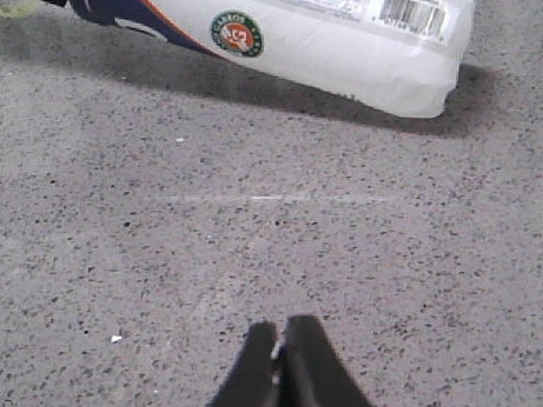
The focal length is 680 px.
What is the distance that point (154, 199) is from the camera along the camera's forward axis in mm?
348

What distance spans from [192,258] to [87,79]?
175 mm

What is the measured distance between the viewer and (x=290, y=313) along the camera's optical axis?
0.290 meters

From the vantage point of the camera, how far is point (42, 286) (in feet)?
1.024

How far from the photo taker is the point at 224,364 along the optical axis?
0.275 meters

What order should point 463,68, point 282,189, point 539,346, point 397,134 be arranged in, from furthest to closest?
1. point 463,68
2. point 397,134
3. point 282,189
4. point 539,346

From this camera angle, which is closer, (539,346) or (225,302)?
(539,346)

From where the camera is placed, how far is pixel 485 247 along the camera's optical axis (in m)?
0.307

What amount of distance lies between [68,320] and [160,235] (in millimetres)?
59

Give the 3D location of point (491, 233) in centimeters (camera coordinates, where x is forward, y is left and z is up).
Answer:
(31.3, -10.1, -1.4)

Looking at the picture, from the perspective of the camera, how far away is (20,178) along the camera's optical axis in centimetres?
36.8

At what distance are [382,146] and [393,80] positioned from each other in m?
0.043

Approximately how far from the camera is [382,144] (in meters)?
0.365

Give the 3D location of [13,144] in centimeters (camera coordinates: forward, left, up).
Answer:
(39.0, 14.7, 3.4)

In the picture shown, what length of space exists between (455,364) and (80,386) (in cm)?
14.7

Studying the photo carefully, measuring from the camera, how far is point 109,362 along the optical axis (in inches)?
11.03

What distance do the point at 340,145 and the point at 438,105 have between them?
0.056 m

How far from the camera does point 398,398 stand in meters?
0.258

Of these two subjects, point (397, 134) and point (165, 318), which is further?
point (397, 134)

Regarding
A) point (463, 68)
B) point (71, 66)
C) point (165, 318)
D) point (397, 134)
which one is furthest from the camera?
point (71, 66)

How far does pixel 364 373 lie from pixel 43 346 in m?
0.133

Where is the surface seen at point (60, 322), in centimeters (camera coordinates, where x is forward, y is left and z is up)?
(29.6, 9.1, -5.1)
